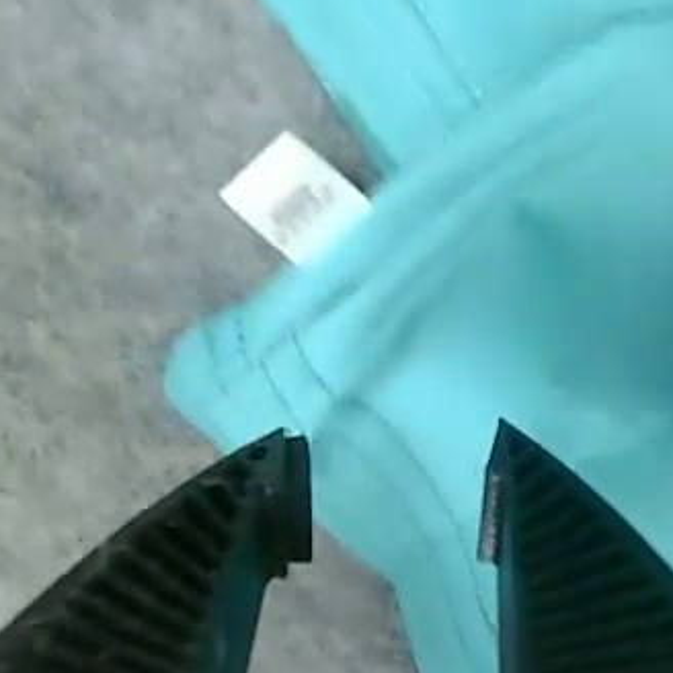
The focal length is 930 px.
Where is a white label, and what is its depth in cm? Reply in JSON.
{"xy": [288, 191], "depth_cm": 15.1}
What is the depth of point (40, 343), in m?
0.17
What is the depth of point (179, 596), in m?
0.10
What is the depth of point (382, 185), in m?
0.15
